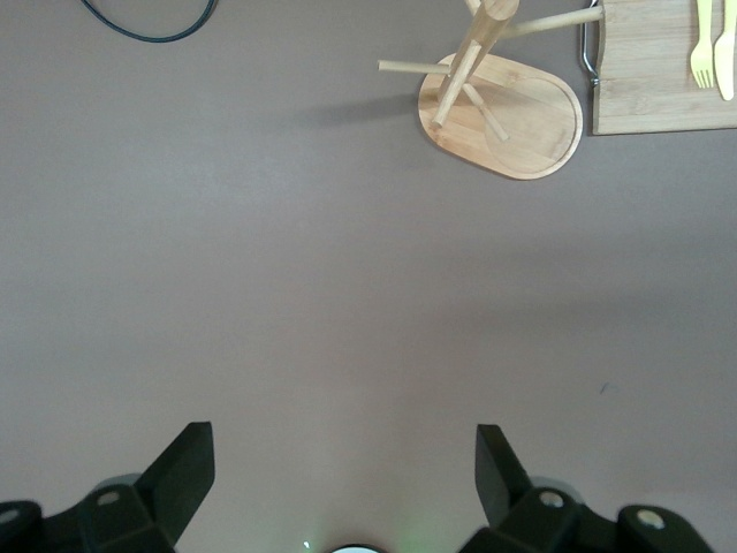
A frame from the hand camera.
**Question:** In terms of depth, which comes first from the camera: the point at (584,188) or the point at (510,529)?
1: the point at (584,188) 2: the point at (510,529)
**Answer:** 2

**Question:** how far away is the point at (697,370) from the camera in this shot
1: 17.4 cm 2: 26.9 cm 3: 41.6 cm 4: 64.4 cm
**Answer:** 4

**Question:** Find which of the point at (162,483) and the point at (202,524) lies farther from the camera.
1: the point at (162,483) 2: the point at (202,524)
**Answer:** 2

